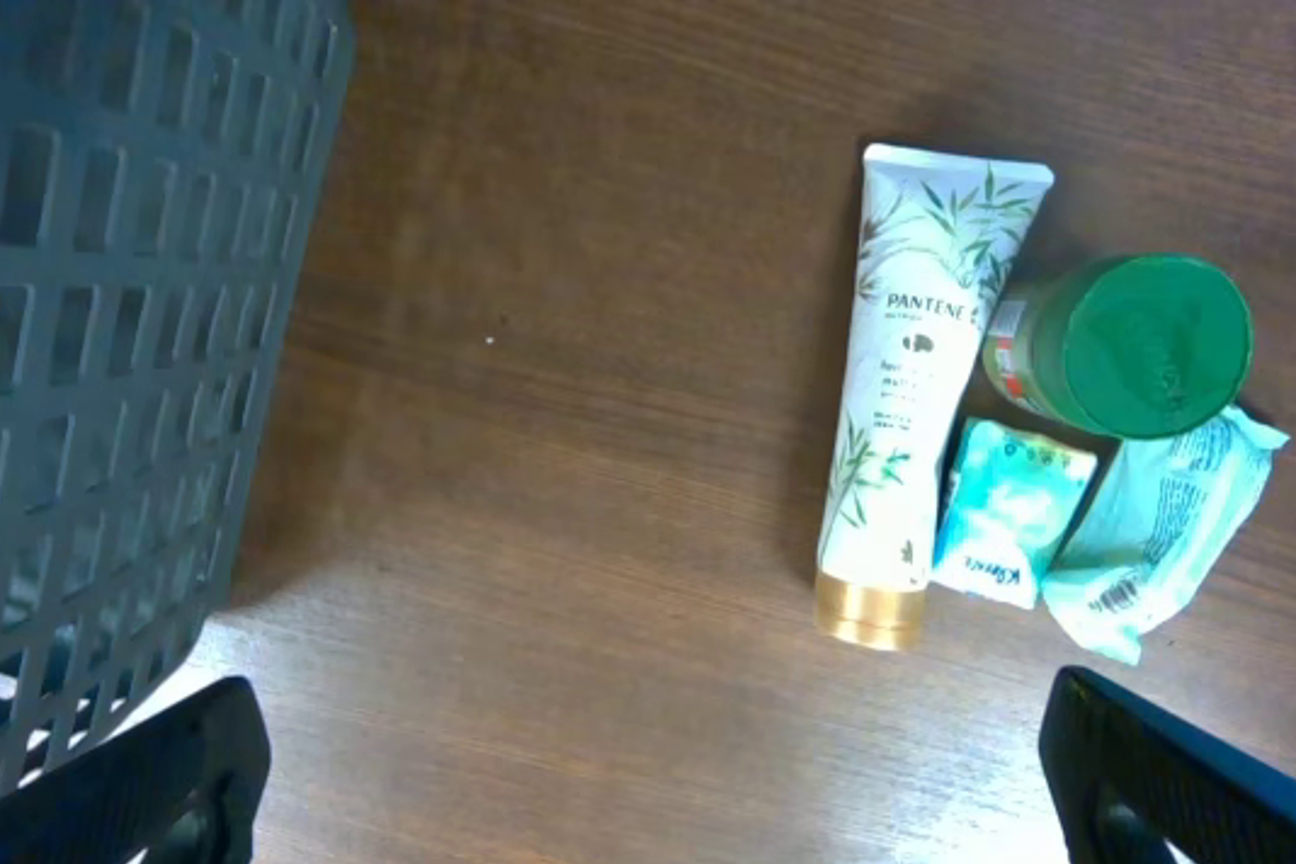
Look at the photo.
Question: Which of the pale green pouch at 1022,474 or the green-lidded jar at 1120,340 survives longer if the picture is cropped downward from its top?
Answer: the pale green pouch

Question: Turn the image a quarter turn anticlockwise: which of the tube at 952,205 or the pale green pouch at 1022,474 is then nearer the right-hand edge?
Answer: the pale green pouch

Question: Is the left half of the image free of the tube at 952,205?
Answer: yes

